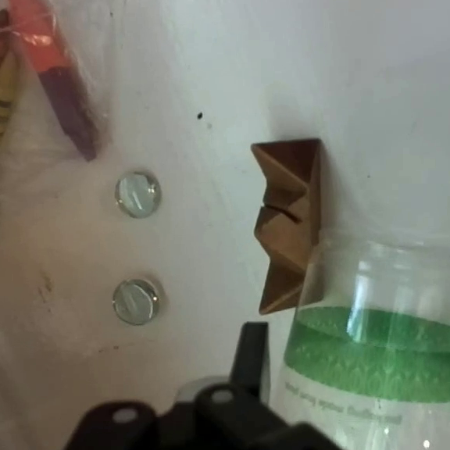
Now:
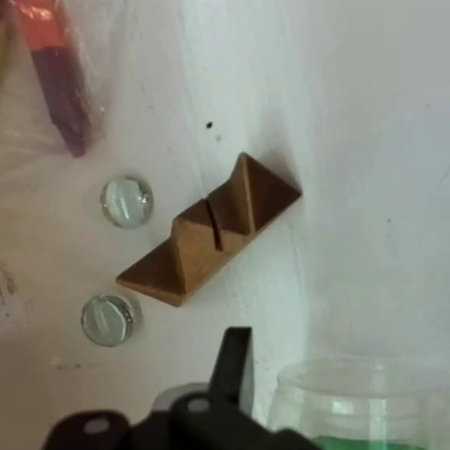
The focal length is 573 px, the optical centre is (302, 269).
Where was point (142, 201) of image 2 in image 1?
[151, 191]
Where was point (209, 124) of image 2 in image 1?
[200, 115]
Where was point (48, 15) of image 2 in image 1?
[48, 40]
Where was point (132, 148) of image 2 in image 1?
[136, 146]
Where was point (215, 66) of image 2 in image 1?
[197, 62]
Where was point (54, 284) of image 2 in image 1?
[85, 277]
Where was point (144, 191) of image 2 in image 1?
[152, 183]
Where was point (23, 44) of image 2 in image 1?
[30, 68]
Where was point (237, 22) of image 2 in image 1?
[211, 20]
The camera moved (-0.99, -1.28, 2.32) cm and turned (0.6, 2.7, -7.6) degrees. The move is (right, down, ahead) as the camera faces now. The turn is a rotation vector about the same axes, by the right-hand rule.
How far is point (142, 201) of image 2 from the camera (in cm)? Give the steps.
Same point in image 1: (151, 191)
Lens distortion: small
With the camera's turn undone = (151, 191) rotated by (-0.6, -2.7, 7.6) degrees = (134, 175)
Shift in y = 175 - 201 = -26 px
Pixels from centre = 175 - 269 = -94 px
Depth = (focal length · move down - pixels from centre · move ahead) / shift = (573 · (-1.28) - (-94) · 2.32) / (-26) = (-733.44 - (-218.08)) / (-26) = -515.36 / (-26) = 19.8 cm
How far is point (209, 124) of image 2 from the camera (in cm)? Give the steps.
Same point in image 1: (200, 115)
Lens distortion: small
With the camera's turn undone = (200, 115) rotated by (-0.6, -2.7, 7.6) degrees = (193, 106)
Shift in y = 106 - 124 = -18 px
Pixels from centre = 106 - 269 = -163 px
Depth = (focal length · move down - pixels from centre · move ahead) / shift = (573 · (-1.28) - (-163) · 2.32) / (-18) = (-733.44 - (-378.16)) / (-18) = -355.28 / (-18) = 19.7 cm
